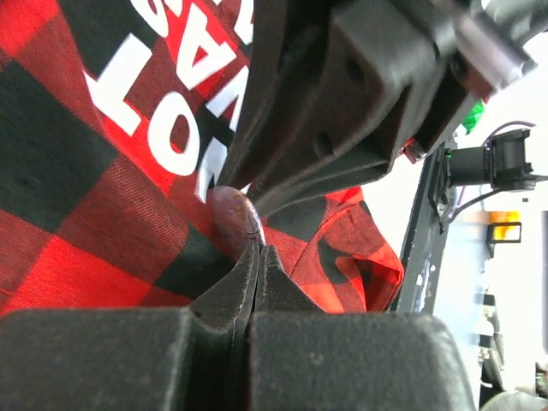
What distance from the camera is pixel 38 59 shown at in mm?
103

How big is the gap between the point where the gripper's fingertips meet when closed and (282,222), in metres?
0.056

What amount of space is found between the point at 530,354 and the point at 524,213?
1.296 ft

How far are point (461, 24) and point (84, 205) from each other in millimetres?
123

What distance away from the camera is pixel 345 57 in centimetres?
7.7

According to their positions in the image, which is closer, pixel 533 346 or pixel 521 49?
pixel 521 49

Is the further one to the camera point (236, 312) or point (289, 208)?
point (289, 208)

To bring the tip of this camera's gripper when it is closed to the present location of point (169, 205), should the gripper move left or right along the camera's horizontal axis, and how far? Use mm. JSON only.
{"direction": "left", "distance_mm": 39}

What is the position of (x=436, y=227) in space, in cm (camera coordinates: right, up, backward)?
(25.0, -2.8, -52.2)

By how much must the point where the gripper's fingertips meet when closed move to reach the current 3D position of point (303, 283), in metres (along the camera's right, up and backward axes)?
(0.023, -0.026, -0.053)

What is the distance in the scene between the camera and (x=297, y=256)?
205mm

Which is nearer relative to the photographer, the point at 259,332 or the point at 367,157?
the point at 259,332

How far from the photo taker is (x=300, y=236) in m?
0.211

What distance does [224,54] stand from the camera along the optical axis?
17.8cm

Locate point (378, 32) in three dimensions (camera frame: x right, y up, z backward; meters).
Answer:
(0.022, 0.038, -0.071)

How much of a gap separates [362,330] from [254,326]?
11 millimetres

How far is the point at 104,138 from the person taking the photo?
0.392ft

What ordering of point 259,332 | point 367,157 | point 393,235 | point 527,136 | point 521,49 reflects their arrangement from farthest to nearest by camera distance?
point 527,136, point 393,235, point 367,157, point 521,49, point 259,332

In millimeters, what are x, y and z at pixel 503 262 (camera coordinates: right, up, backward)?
(687, -159, -1001)

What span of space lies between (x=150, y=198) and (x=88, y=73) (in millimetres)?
51

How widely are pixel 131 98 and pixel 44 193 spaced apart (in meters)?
0.052

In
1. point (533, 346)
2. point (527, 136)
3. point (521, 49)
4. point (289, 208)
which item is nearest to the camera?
point (521, 49)

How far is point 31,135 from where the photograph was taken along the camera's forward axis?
105 mm

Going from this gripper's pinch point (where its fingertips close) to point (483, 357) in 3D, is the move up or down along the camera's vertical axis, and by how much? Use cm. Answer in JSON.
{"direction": "down", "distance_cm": 33.3}

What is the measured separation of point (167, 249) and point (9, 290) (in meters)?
0.053

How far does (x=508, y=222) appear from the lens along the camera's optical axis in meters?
0.919

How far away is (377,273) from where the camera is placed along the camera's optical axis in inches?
10.24
